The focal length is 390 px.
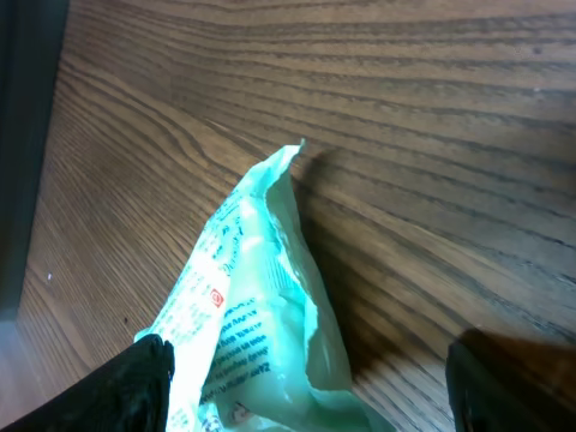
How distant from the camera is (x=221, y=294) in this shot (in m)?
0.11

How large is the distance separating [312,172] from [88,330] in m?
0.20

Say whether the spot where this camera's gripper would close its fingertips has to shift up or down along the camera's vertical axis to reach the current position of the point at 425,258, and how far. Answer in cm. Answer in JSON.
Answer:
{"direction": "up", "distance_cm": 2.3}

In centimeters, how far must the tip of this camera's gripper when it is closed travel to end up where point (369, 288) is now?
2.9

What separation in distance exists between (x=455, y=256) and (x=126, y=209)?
17.9cm

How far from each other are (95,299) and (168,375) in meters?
0.17

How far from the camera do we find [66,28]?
28.5 cm

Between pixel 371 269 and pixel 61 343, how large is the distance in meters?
0.26

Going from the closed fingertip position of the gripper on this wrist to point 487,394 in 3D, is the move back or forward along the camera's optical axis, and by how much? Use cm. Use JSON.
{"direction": "back", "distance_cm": 2.4}

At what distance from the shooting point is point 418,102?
0.10 meters

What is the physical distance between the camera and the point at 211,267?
116 mm

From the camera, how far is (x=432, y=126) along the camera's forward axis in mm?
102

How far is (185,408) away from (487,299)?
0.10 m

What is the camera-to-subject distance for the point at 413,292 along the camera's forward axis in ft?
0.34

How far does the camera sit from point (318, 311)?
0.09 m

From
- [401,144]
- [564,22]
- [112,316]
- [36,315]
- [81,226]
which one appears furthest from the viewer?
[36,315]

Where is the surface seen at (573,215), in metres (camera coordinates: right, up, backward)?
(0.062, 0.000, -0.080)

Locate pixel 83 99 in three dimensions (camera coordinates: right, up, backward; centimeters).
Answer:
(-13.2, 7.6, -26.2)

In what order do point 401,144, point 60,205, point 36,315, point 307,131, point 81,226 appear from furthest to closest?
1. point 36,315
2. point 60,205
3. point 81,226
4. point 307,131
5. point 401,144

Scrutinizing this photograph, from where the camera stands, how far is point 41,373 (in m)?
0.31

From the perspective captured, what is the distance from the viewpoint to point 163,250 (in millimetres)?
192

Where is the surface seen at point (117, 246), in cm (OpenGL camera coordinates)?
(-9.5, -1.7, -22.6)

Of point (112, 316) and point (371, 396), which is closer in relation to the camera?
point (371, 396)

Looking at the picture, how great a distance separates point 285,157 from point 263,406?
63 mm

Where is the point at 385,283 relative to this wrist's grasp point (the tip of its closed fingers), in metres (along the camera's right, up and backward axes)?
(0.021, 0.015, -0.016)

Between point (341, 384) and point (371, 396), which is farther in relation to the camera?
point (371, 396)

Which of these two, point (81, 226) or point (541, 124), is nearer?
point (541, 124)
